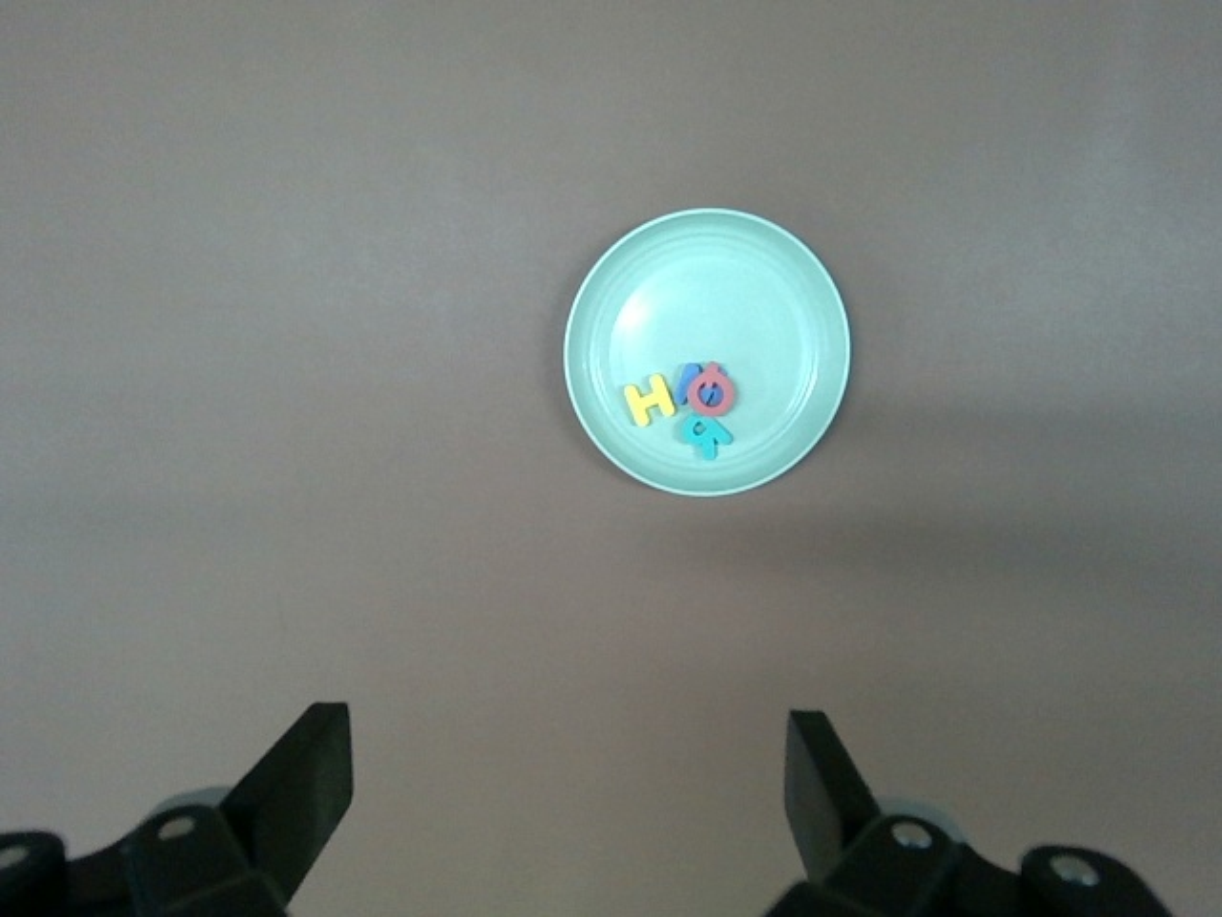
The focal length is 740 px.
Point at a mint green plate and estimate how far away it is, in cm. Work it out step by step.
Pixel: (701, 285)
Edge pixels: (706, 209), (706, 495)
Apparent span = 495 − 209 = 286 px
True span ≈ 20.1 cm
Depth = focal length × true span / apparent span = 740 × 20.1 / 286 = 52.0 cm
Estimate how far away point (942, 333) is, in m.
0.532
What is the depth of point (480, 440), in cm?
56.5
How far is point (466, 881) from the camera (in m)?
0.635
